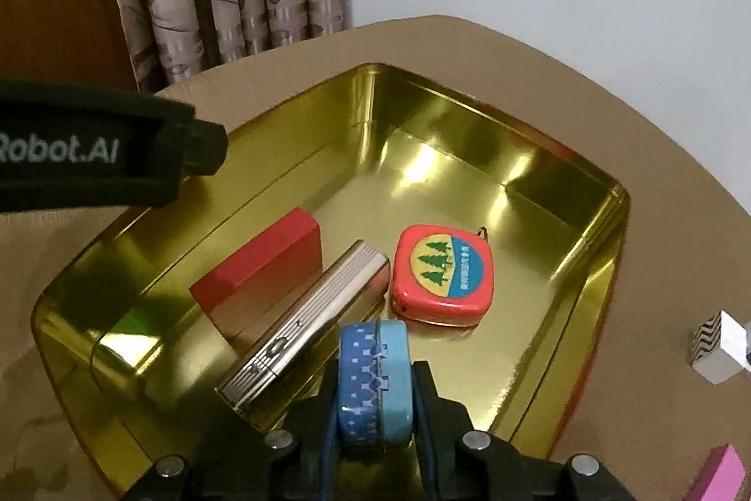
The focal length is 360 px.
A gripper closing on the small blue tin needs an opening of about 21 mm.
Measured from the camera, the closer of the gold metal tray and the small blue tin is the small blue tin.
